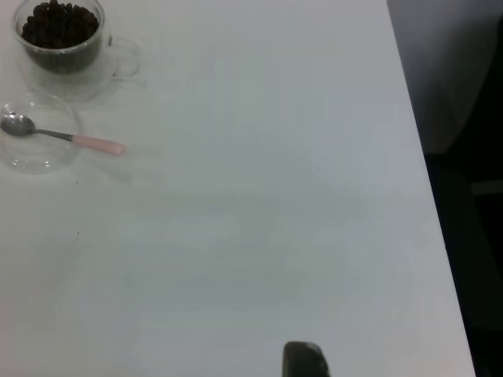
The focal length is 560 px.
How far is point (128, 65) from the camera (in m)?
0.605
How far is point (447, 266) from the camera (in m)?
0.509
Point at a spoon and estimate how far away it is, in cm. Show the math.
Position in the image: (16, 124)
Endpoints: (0, 120), (124, 151)
Span in pixels = √((124 - 0)² + (151 - 120)²) = 128 px
Actual span ≈ 12.8 cm
Distance from the camera = focal length · actual span / span in pixels = 560 · 12.8 / 128 = 56.0 cm
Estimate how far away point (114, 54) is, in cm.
61.1
